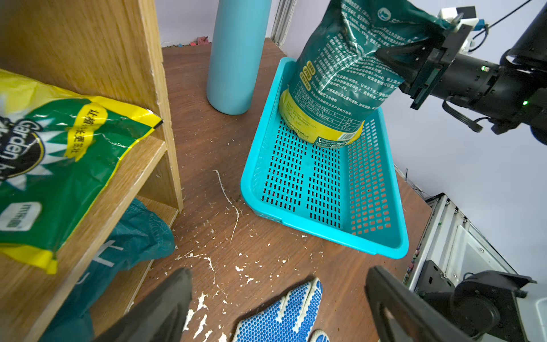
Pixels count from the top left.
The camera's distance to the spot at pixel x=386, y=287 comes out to 0.079 m.
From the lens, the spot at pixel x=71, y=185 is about 0.106 m away.
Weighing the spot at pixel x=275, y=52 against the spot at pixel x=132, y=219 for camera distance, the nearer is the spot at pixel x=132, y=219.
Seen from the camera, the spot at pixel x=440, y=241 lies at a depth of 0.463 m.
